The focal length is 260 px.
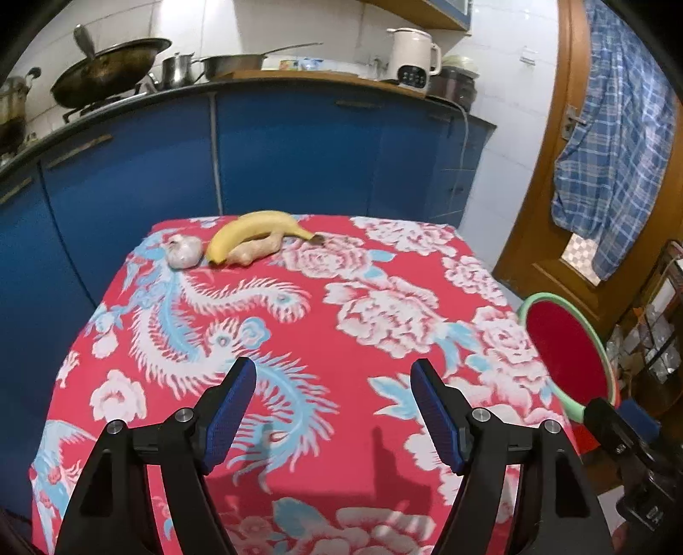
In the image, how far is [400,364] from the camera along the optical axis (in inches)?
9.22

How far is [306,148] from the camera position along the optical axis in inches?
22.45

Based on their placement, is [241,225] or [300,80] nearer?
[241,225]

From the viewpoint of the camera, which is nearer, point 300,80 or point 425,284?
point 425,284

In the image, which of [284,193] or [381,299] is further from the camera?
[284,193]

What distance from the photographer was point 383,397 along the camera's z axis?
20.9cm

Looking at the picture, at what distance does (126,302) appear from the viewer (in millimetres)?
255

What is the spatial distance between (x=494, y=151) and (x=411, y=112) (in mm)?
672

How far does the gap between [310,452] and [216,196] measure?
0.539 m

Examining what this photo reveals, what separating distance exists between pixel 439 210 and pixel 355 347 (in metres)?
1.087

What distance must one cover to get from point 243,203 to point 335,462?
56.7 cm

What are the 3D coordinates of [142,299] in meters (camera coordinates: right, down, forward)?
(-0.237, 0.010, 0.261)

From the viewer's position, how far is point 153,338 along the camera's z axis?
0.736 ft

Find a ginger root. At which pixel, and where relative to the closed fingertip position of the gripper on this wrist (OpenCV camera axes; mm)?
[252,252], offset (-105, -85, 189)

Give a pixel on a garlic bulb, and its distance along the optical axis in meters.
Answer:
(184,252), 0.292 meters

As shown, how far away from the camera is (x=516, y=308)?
44.60 inches

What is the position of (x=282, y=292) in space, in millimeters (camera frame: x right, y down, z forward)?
(-59, 1, 293)

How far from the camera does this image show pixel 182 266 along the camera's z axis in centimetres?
29.8

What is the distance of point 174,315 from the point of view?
0.822ft

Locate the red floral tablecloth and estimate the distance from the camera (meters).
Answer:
[384,308], 0.288 meters
